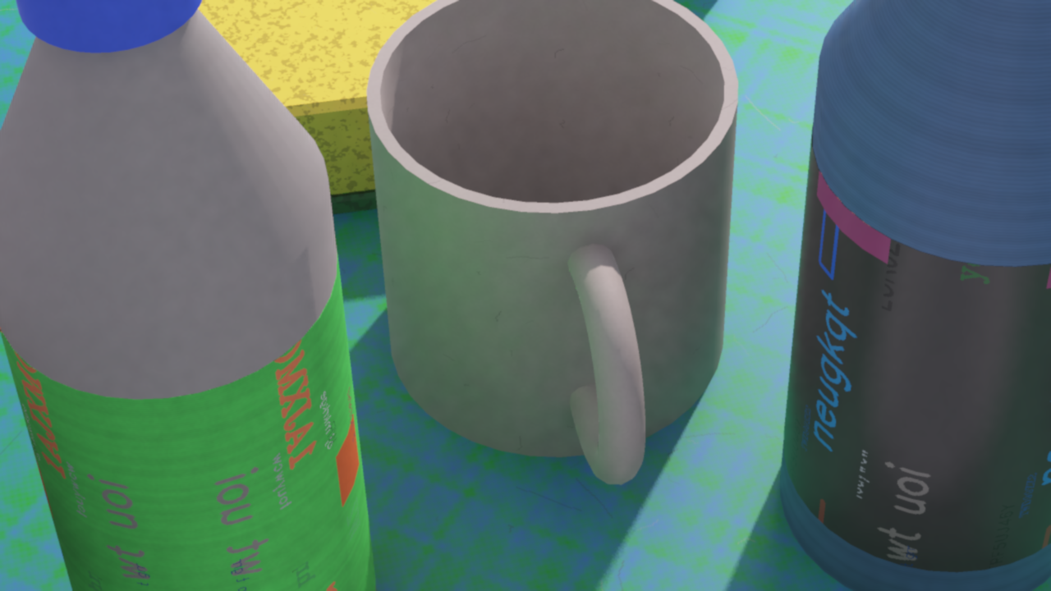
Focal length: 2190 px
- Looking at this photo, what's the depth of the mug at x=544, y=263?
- About 0.467 metres.
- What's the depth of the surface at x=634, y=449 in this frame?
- About 0.457 metres.
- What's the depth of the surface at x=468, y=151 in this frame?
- About 0.541 metres.
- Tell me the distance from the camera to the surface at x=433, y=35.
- About 0.508 metres.
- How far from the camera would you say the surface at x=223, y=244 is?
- About 0.362 metres.
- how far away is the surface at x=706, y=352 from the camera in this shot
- About 0.516 metres.
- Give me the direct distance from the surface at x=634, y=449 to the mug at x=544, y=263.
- About 0.044 metres.
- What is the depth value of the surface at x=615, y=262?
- About 0.462 metres.
